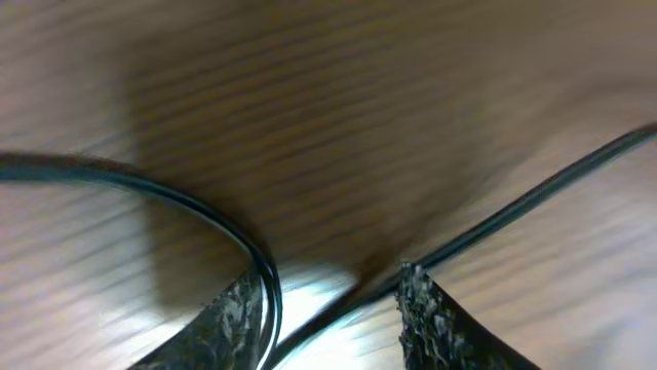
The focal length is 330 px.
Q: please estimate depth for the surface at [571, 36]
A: 9.8 centimeters
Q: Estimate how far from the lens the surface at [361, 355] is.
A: 11.0 centimeters
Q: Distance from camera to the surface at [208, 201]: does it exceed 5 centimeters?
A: yes
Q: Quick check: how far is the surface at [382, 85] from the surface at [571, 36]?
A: 6.0 centimeters
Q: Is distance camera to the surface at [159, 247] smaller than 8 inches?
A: yes
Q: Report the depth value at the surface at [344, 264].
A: 10.1 centimeters
